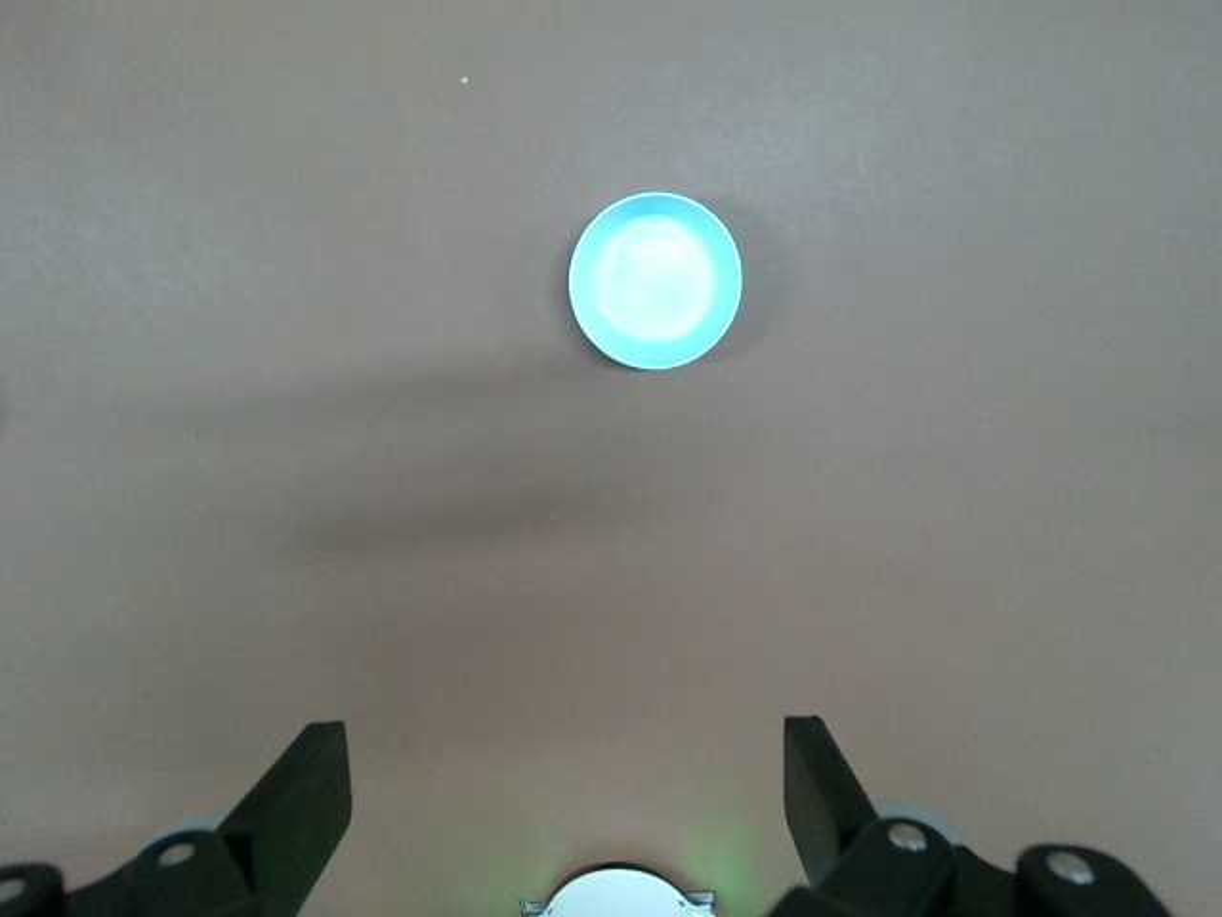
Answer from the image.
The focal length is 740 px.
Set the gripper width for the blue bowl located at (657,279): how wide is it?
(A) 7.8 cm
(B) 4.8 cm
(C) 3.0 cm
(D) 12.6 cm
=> D
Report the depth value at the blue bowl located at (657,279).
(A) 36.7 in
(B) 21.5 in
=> B
